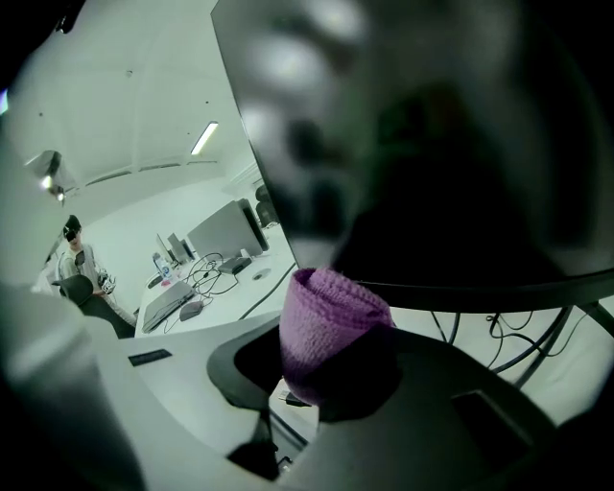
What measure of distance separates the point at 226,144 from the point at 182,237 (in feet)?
10.49

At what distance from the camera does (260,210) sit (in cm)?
147.8

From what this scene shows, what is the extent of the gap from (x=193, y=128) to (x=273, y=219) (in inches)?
142.96

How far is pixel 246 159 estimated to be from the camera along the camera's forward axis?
3.94m

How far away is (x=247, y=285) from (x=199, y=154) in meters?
5.54

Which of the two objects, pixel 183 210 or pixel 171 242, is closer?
pixel 171 242

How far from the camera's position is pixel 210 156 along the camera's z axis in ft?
13.65

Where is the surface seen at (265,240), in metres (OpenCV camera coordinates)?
(-0.173, -0.002, 0.597)

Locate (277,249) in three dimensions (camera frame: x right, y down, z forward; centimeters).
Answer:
(-13.0, 4.1, 65.0)

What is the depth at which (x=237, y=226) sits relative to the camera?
58.5cm

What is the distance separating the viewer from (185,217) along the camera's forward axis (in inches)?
136.94

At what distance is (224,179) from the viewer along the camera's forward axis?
15.522 feet

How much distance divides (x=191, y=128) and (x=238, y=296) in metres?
4.33

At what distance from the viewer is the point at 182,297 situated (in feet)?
1.50

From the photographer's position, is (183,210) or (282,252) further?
(183,210)

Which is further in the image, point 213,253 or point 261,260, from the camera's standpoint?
point 213,253

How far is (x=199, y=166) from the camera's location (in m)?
3.95
